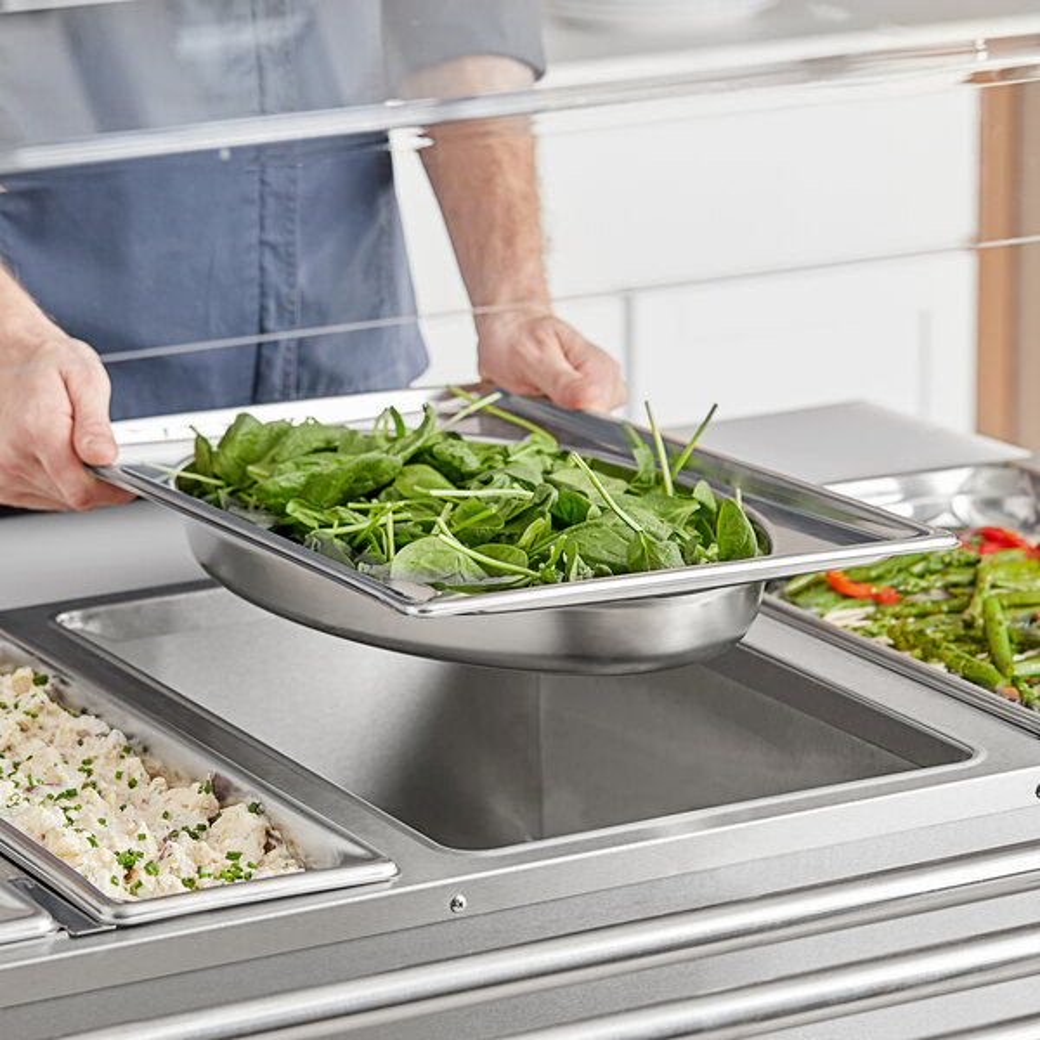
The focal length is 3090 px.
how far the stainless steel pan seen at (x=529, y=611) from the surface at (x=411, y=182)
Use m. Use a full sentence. From the stainless steel pan seen at (x=529, y=611) to the surface at (x=411, y=182) it is 0.27 meters.
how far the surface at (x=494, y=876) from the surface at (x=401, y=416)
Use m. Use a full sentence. From the surface at (x=494, y=876) to the surface at (x=401, y=416) it is 0.56 meters.
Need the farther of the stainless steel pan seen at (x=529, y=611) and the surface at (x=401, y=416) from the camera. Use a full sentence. When the stainless steel pan seen at (x=529, y=611) and the surface at (x=401, y=416) are compared by camera distance, the farther is the surface at (x=401, y=416).
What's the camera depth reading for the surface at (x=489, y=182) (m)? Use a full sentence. From where the picture was taken, the surface at (x=489, y=182) is about 1.86 meters away.
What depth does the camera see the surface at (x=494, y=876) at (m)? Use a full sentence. The range from the camera to the surface at (x=494, y=876) is 1.72 meters.
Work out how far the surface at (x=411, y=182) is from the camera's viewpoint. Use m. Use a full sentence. The surface at (x=411, y=182) has a depth from the camera of 1.85 meters.
